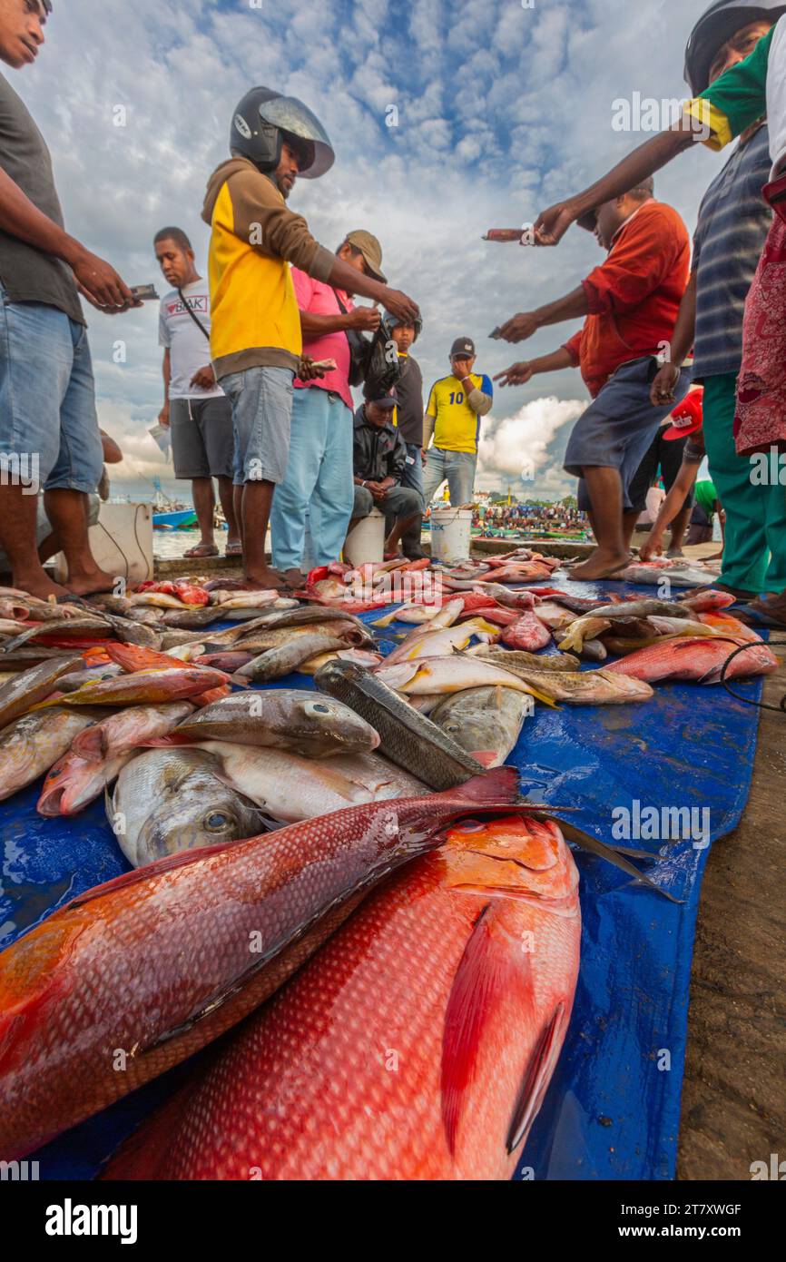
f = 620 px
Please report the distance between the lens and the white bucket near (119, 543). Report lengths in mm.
2112
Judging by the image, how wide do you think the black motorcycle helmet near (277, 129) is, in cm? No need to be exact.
22
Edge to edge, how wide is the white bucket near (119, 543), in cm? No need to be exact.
28
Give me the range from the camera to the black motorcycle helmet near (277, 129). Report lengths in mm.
1642
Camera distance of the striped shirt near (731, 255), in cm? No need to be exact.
153
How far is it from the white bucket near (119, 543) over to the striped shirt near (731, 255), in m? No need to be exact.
1.96
